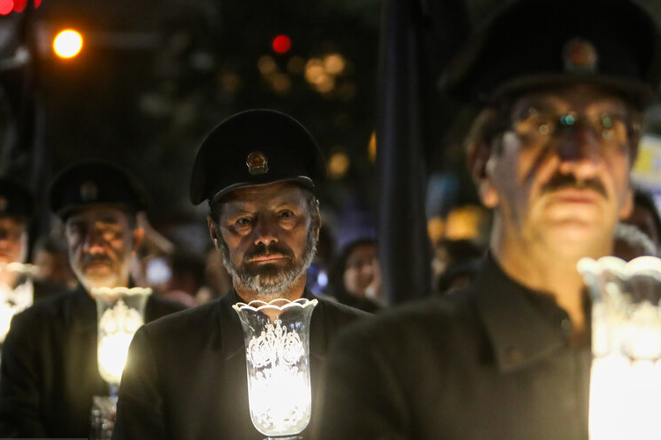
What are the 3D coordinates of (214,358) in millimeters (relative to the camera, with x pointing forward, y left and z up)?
(4746, 360, -432)

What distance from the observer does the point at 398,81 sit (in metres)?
7.43

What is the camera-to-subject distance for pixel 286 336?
4.26 m

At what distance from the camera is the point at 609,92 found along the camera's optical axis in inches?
116

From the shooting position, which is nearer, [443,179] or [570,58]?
[570,58]

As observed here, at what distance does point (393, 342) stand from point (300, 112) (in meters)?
29.9

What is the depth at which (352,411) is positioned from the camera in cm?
288

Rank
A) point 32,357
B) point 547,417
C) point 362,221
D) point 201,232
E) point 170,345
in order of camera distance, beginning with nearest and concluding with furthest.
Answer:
point 547,417, point 170,345, point 32,357, point 201,232, point 362,221

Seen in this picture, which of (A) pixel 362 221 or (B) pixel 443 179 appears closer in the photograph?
(B) pixel 443 179

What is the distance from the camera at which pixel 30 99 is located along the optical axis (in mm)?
13090

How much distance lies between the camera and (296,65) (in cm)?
3260

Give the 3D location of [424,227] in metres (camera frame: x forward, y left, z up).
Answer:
(6.91, -0.42, -0.03)

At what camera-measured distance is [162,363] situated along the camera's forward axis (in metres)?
4.74

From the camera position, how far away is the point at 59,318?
691cm

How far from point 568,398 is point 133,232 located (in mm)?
4644

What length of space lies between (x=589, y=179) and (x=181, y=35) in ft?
111

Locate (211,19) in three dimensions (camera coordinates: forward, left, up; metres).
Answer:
(34.21, 2.66, 4.47)

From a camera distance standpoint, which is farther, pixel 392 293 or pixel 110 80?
pixel 110 80

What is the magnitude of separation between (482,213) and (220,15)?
292 inches

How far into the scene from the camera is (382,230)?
6.98m

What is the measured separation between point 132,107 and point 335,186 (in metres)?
13.7

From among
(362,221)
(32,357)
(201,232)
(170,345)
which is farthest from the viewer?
(362,221)

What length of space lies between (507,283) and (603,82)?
421 mm
